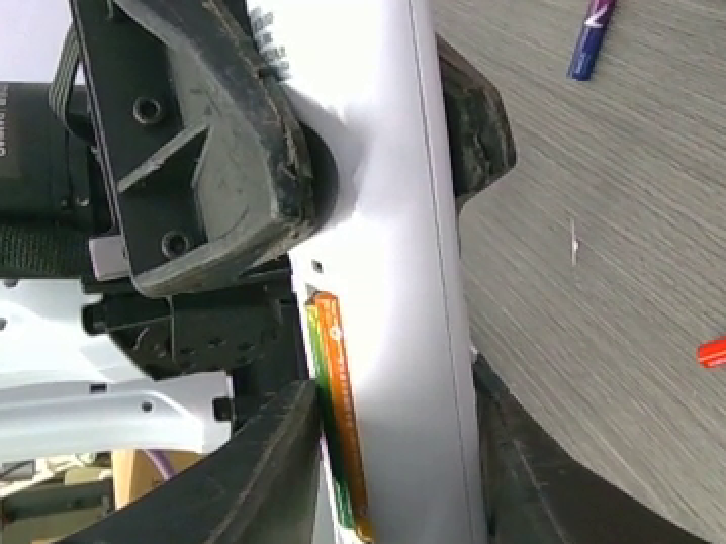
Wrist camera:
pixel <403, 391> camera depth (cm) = 11.9
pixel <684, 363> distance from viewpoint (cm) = 32.2
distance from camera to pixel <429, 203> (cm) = 11.3
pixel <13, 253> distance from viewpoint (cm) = 26.2
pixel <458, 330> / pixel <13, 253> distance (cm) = 19.3
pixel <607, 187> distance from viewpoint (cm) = 37.1
